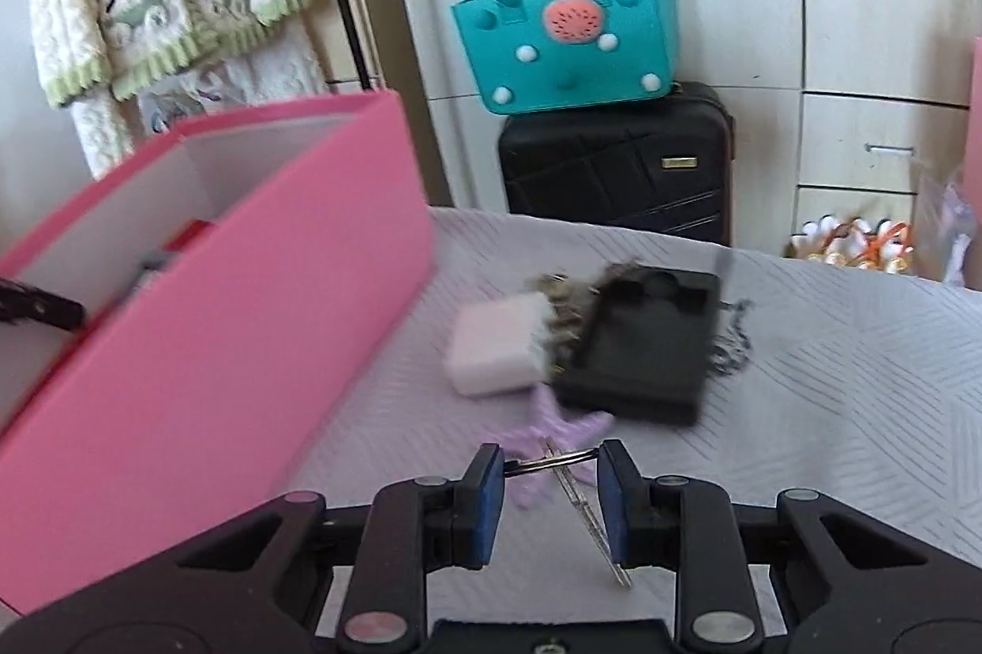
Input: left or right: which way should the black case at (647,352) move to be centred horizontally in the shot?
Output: left
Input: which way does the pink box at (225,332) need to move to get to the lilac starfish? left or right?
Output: right
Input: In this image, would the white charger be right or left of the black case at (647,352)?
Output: left
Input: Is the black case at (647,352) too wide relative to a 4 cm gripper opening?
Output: yes
